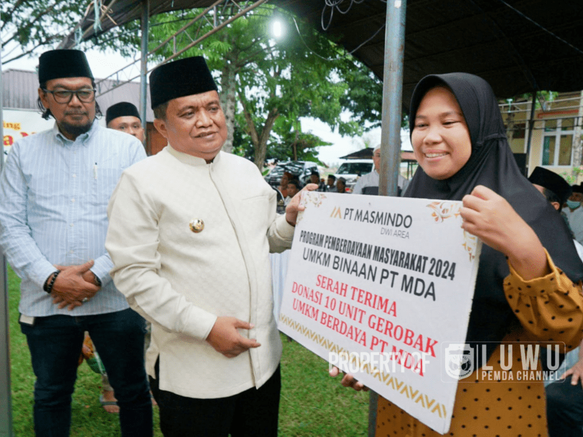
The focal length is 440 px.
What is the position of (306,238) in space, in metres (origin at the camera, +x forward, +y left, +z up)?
(1.69, -0.06, -0.08)

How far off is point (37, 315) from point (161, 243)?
930 mm

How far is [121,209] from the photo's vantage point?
60.5 inches

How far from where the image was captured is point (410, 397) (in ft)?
3.92

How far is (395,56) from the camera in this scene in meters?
2.07

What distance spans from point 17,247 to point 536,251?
83.2 inches

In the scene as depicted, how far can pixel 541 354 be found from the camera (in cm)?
157

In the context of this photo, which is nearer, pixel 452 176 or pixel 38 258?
pixel 452 176

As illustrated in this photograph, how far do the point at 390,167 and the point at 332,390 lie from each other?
230 centimetres

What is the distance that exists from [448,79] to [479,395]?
3.16ft

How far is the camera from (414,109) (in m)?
1.47

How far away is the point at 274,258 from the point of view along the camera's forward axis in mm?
4427

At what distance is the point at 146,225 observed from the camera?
1527 mm

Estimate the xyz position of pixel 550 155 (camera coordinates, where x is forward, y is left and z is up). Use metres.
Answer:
(23.74, -14.14, 3.46)

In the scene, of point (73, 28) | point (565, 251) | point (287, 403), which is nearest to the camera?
point (565, 251)

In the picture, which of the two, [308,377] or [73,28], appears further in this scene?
[73,28]

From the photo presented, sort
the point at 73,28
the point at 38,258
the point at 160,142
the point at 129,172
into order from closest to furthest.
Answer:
the point at 129,172
the point at 38,258
the point at 73,28
the point at 160,142

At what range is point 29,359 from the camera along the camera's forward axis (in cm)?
429

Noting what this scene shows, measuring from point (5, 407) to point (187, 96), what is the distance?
2262 mm

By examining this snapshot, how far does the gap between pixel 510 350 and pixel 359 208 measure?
634 mm

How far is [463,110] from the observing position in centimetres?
127

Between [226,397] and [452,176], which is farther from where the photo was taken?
[226,397]

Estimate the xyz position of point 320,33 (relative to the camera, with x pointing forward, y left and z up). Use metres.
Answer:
(8.73, -0.59, 3.70)
